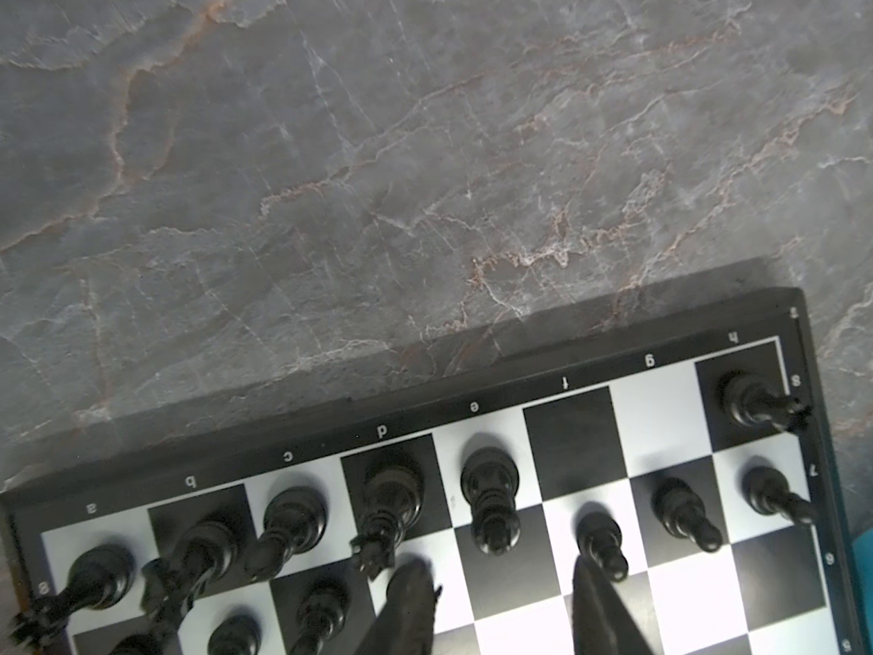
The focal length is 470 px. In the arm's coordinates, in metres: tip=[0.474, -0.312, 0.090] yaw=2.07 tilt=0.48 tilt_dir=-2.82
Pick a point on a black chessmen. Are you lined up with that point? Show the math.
Black chessmen: at (100, 577)
Where the gripper would land: (486, 494)
Offset right in the image: about -0.117 m
Offset up in the image: about -0.023 m
Image right, in the arm's axes = (cos(yaw), sin(yaw)) = (cos(2.07), sin(2.07)) = (-0.479, 0.878)
Image up, in the arm's axes = (-sin(yaw), cos(yaw)) = (-0.878, -0.479)
Move = offset right * image right + offset up * image up = -0.117 * (-0.479, 0.878) + (-0.023) * (-0.878, -0.479) = (0.076, -0.092) m
Goal = tip + move = (0.474, -0.312) + (0.076, -0.092) = (0.550, -0.404) m
Length of the move = sqrt(0.076^2 + (-0.092)^2) = 0.119 m
Lined up (within 0.02 m)? 0.119 >= 0.02, so no
